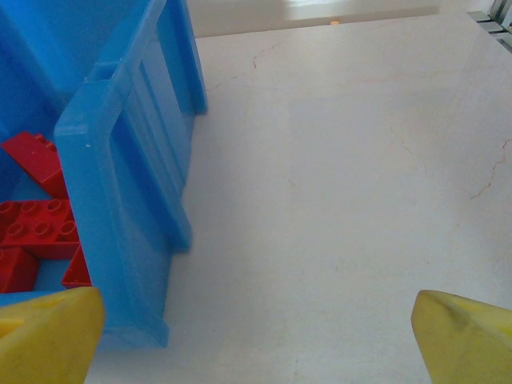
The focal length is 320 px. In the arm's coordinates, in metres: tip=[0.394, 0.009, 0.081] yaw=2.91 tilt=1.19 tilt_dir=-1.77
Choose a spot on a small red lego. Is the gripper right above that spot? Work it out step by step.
Small red lego: at (34, 154)
Where the gripper would land: (270, 361)
Error right in the picture ≈ -0.153 m
Error up in the picture ≈ 0.119 m
Picture right, in the arm's axes = (cos(yaw), sin(yaw)) = (cos(2.91), sin(2.91)) = (-0.973, 0.230)
Picture up, in the arm's axes = (-sin(yaw), cos(yaw)) = (-0.230, -0.973)
Move = error right × picture right + error up × picture up = -0.153 × (-0.973, 0.230) + 0.119 × (-0.230, -0.973) = (0.121, -0.151) m
Goal = tip + move = (0.394, 0.009) + (0.121, -0.151) = (0.515, -0.142) m
Length of the move = √(0.121² + (-0.151)²) = 0.193 m
Lined up (within 0.02 m)? 0.193 ≥ 0.02, so no
